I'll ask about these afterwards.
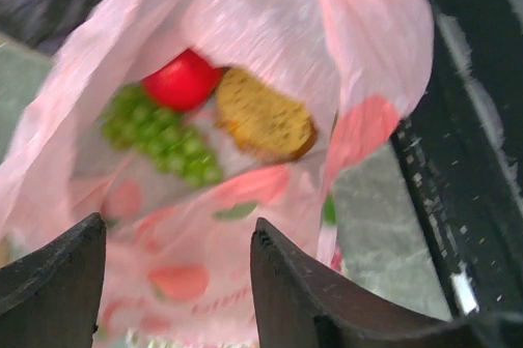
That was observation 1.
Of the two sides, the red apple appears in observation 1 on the left.
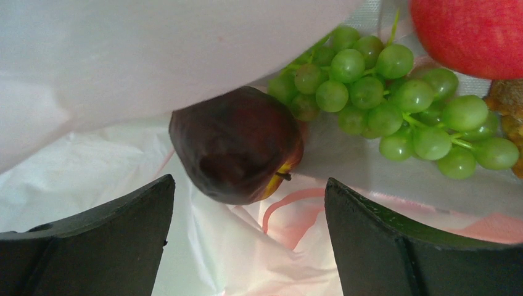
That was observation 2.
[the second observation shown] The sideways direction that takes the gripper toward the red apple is right.
